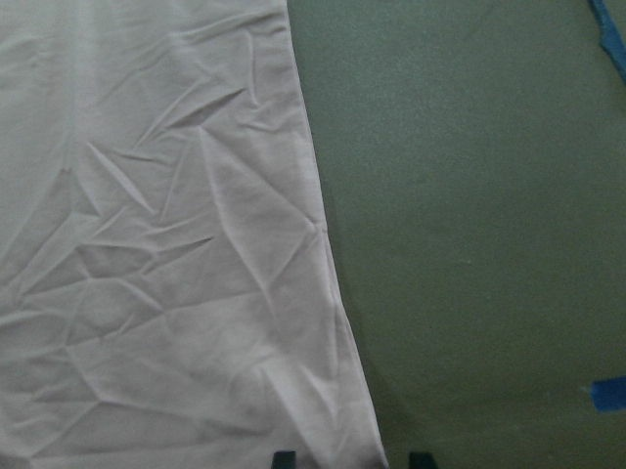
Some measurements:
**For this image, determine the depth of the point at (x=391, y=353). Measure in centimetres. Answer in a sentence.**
The depth of the point at (x=391, y=353) is 17.0 centimetres.

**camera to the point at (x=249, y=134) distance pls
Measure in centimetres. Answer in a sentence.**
The estimated depth of the point at (x=249, y=134) from the camera is 20.9 centimetres.

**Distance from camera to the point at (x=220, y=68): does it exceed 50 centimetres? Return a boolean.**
False

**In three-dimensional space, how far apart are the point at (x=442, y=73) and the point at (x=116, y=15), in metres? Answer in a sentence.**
Between the point at (x=442, y=73) and the point at (x=116, y=15), the distance is 0.175 metres.

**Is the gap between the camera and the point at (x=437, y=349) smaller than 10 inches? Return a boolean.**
True

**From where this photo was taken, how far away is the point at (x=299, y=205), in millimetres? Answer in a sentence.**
The distance from the camera to the point at (x=299, y=205) is 194 millimetres.

